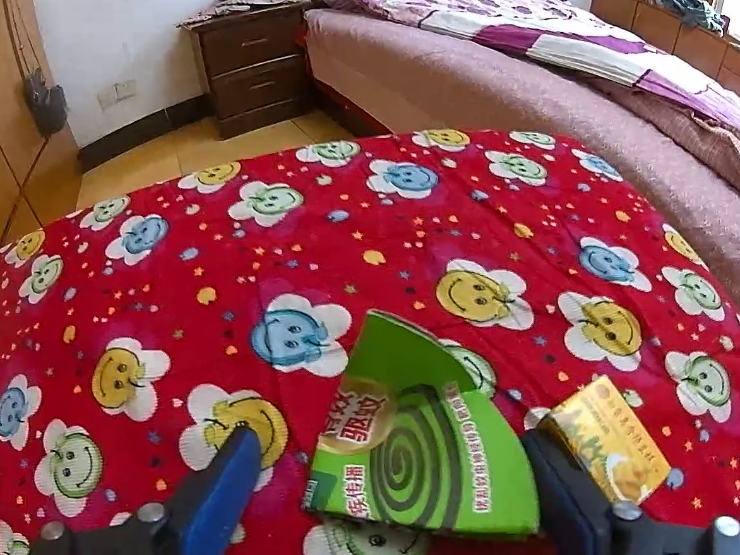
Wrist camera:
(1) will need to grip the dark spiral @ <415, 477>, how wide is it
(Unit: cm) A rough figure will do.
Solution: 3 centimeters
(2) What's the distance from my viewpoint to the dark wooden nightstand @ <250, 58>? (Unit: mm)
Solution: 1126 millimeters
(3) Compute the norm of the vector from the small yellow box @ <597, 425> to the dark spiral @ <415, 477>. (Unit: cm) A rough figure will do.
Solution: 6 centimeters
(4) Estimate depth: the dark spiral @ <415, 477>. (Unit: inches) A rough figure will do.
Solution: 4 inches
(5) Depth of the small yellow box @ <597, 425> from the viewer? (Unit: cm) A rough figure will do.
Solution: 10 centimeters
